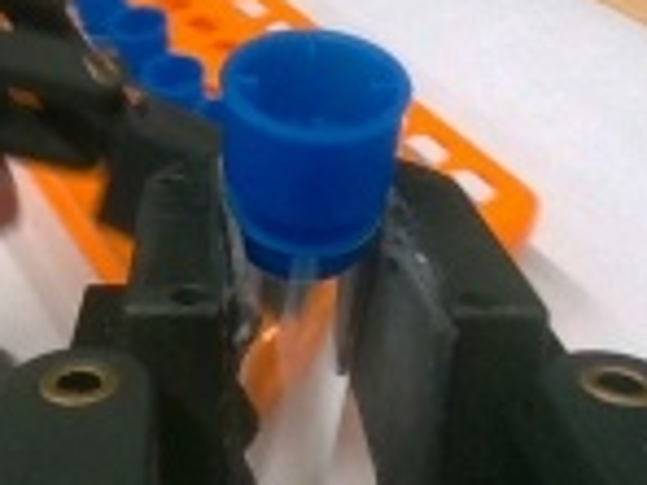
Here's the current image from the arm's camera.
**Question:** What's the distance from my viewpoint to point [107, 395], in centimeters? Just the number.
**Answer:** 6.4

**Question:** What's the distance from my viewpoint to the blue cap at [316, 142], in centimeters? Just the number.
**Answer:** 6.8

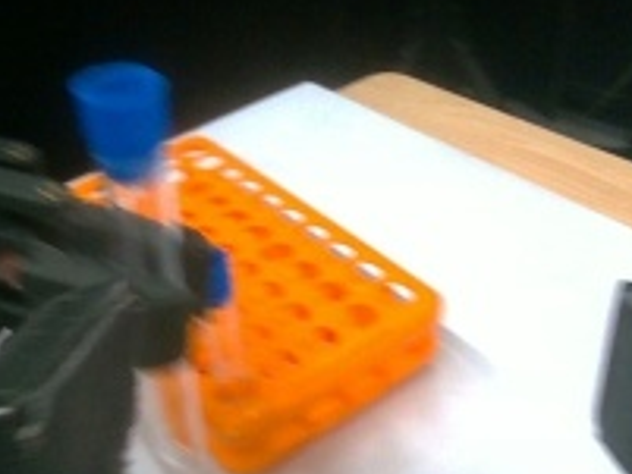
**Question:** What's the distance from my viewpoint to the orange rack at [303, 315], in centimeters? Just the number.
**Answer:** 32.6

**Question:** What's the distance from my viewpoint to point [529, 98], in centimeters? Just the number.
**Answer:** 168.6

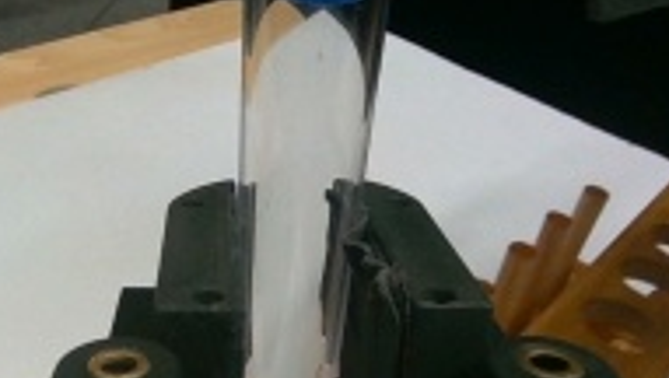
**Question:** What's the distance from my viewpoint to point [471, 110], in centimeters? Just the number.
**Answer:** 53.1

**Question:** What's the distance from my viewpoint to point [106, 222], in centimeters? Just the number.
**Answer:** 35.2

